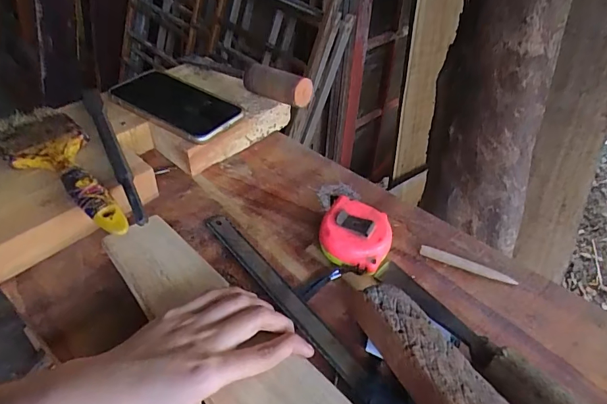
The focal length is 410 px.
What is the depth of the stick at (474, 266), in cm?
38.2
